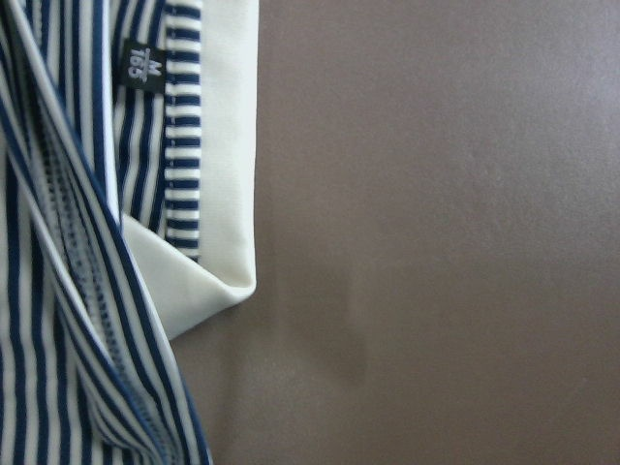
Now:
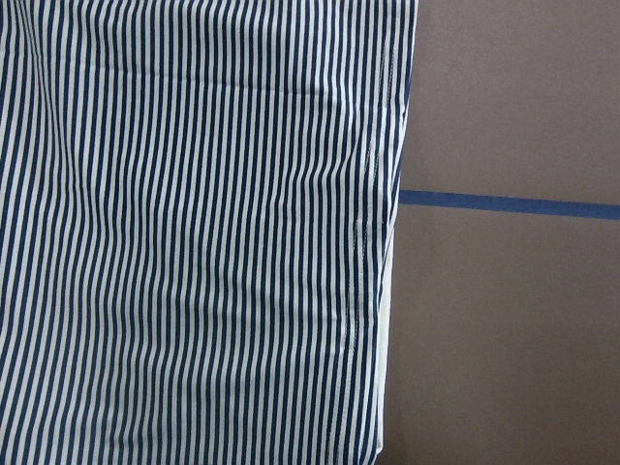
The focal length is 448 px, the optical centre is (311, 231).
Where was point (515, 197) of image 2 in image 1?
out of view
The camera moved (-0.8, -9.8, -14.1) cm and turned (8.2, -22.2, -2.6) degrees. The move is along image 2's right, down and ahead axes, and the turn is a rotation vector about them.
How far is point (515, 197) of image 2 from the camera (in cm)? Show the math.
Match in image 1: out of view, so can't triangulate
Estimated depth ≈ 30.5 cm
